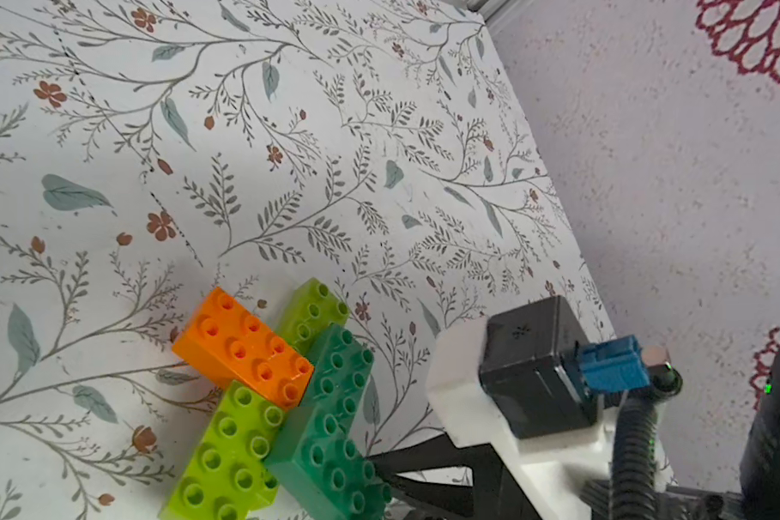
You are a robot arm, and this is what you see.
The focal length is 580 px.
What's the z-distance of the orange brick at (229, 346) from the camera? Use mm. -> 279 mm
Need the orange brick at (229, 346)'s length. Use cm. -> 6.4 cm
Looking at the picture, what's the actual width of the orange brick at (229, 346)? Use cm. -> 3.5 cm
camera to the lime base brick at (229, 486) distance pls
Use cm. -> 26.0 cm
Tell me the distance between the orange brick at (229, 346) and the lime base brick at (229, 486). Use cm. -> 6.2 cm
